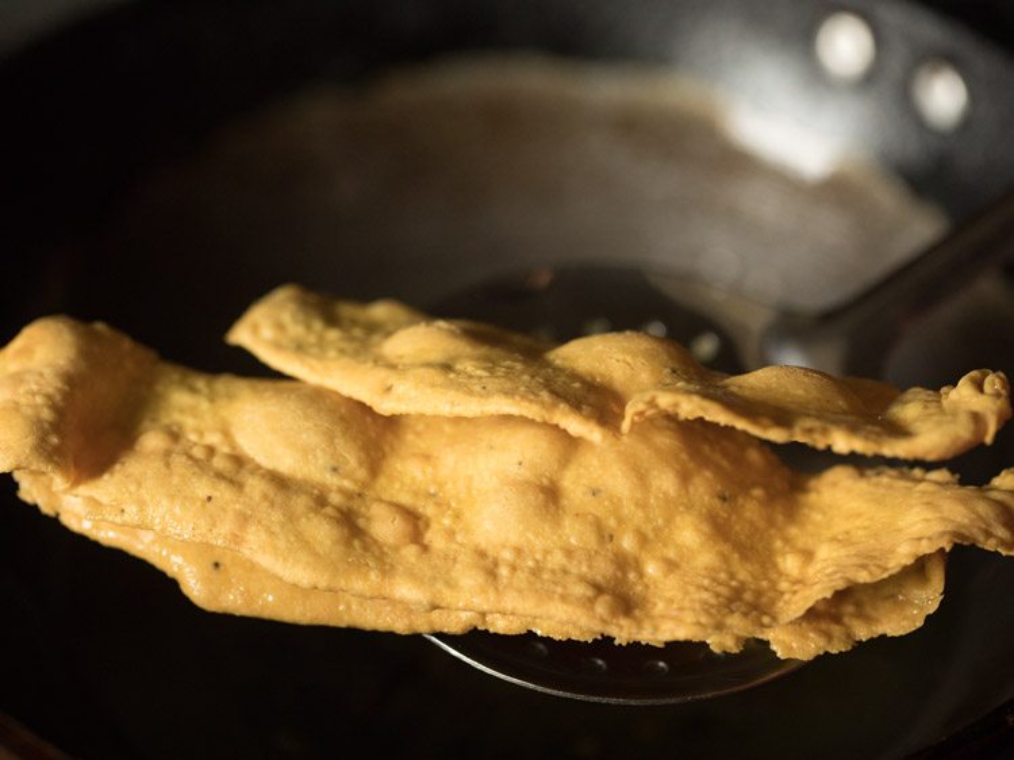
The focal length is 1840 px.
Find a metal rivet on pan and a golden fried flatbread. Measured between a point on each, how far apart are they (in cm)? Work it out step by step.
Metal rivet on pan: pixel (940, 95), depth: about 41.8 cm
Golden fried flatbread: pixel (391, 615), depth: about 30.0 cm
Difference across the image: about 15.6 cm
Depth difference = 41.8 - 30.0 = 11.8 cm
Straight-line distance = sqrt(difference across the image^2 + depth difference^2) = sqrt(15.6^2 + 11.8^2) = 19.6 cm
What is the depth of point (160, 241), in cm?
41.2
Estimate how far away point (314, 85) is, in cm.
43.9
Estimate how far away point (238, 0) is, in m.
0.43
